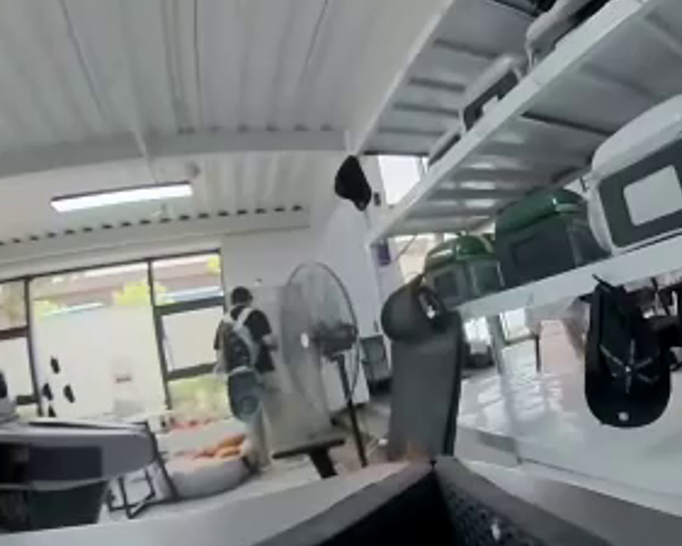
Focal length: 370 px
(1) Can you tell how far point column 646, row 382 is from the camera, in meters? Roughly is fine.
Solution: ~0.44 meters
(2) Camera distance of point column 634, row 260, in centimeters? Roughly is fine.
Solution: ~47 centimeters
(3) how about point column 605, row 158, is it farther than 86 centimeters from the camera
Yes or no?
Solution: No
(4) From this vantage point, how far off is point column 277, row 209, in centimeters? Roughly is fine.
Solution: ~486 centimeters
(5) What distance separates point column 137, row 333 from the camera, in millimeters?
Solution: ~4320 millimeters
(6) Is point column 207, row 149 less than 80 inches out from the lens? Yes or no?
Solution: No
